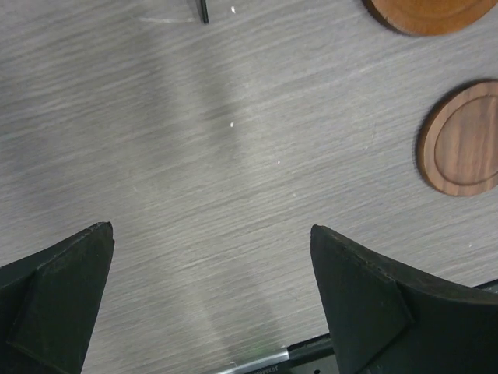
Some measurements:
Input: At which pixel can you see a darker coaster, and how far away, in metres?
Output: 478,138, 0.252 m
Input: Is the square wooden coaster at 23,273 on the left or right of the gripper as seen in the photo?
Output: Not visible.
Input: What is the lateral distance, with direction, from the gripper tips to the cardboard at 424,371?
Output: Can't see any cardboard.
